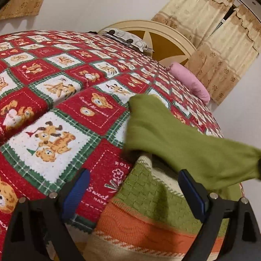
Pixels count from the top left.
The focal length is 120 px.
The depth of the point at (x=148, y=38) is 128.6cm.
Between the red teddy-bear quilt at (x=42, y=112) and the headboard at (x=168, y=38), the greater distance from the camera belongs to the headboard.
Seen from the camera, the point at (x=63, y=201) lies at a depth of 5.9cm.
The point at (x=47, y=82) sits 16.7cm from the camera.
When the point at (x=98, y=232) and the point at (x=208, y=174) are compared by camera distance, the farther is the point at (x=208, y=174).
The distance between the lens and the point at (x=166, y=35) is 119.9cm.
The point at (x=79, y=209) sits 7.8cm from the camera.
